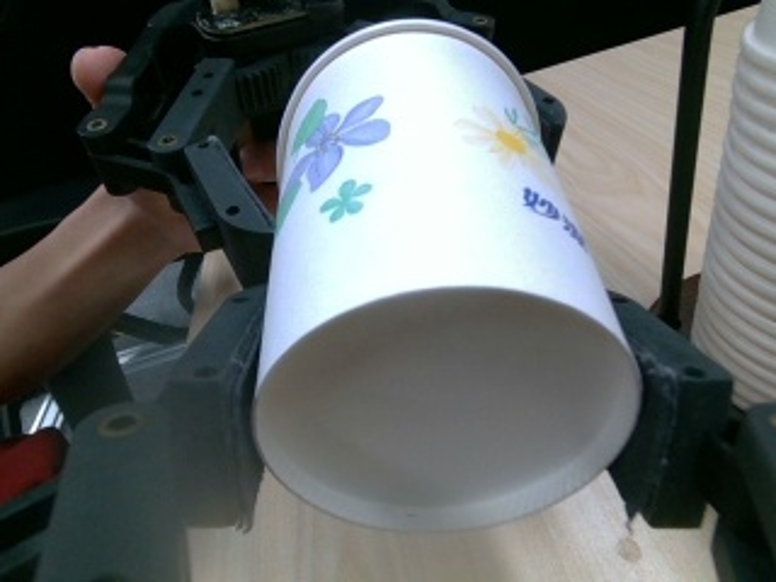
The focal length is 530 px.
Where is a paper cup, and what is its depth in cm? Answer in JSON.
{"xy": [447, 406], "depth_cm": 6.4}
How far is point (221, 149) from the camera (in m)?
0.125
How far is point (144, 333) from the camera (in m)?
1.186
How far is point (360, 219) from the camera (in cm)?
6.2
